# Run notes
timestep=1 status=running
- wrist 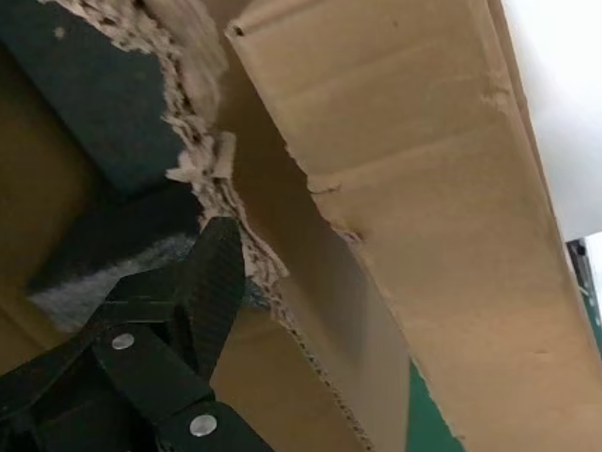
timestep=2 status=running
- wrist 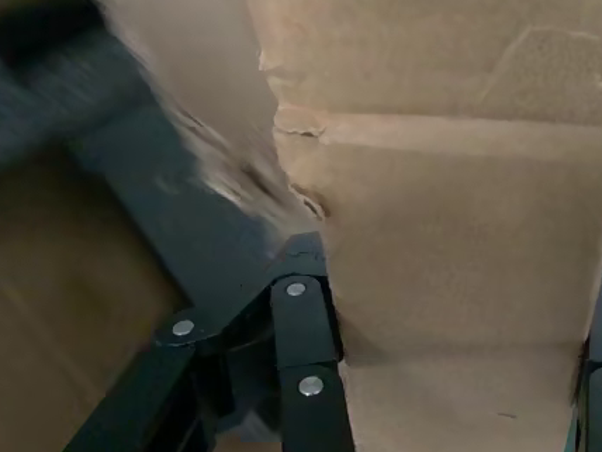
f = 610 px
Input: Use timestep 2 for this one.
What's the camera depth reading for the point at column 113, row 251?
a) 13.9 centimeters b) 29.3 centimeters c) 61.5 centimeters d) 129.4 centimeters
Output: c
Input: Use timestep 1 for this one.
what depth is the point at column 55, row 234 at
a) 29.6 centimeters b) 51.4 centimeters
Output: b
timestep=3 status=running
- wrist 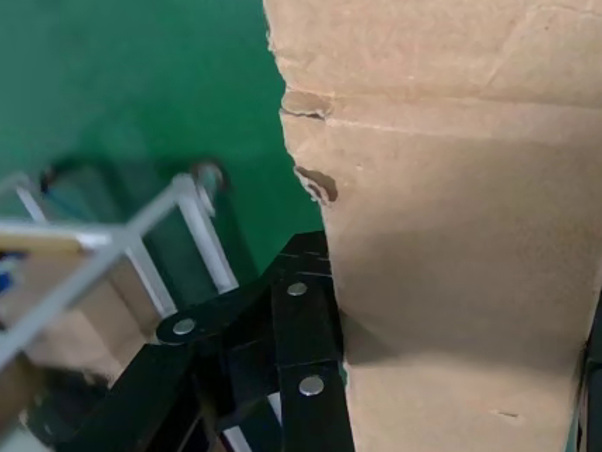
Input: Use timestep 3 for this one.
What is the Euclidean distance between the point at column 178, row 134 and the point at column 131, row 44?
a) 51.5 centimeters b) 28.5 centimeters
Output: b
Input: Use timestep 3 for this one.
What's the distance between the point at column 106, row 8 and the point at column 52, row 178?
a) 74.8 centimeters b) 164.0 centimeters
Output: a
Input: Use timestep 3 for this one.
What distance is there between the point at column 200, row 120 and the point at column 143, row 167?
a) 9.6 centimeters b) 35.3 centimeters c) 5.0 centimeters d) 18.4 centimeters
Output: b
